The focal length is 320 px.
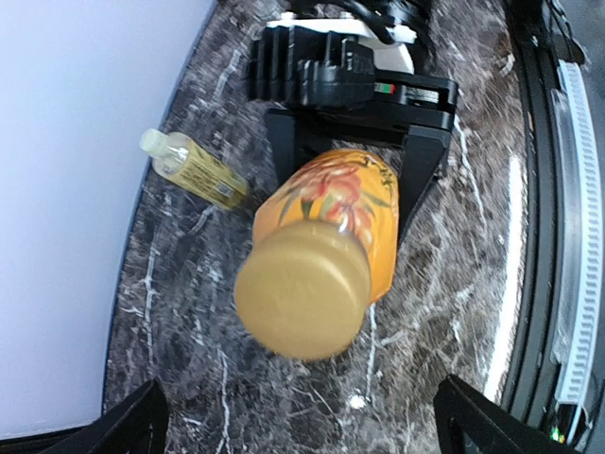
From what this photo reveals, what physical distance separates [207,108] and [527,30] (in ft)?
2.12

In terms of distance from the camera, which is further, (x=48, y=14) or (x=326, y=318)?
(x=48, y=14)

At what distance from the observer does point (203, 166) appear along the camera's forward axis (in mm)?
410

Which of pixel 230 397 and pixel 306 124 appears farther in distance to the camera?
pixel 230 397

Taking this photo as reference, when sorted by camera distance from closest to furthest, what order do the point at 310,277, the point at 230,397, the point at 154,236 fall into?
the point at 310,277
the point at 230,397
the point at 154,236

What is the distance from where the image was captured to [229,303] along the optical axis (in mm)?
499

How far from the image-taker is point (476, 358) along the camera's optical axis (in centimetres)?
34.9

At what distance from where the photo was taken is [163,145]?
0.36 meters

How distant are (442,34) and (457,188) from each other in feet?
0.99

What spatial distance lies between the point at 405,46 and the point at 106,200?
627 mm

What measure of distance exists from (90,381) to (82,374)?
3.1cm

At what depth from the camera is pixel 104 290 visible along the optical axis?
600 mm

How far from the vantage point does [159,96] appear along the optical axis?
2.212 ft

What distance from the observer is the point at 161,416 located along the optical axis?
87mm

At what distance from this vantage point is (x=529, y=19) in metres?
0.40

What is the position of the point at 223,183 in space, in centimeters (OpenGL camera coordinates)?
(-10.3, 6.5, -45.9)

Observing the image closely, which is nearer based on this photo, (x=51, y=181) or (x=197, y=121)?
(x=51, y=181)

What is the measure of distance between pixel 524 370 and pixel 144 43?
922 millimetres

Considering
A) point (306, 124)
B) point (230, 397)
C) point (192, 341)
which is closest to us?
point (306, 124)

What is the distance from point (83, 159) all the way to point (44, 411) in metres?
0.52

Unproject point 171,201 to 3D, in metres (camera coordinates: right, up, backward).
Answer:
(-0.238, 0.051, -0.596)

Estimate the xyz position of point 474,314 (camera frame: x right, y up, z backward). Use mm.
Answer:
(231, -111, -365)

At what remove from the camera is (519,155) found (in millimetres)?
382
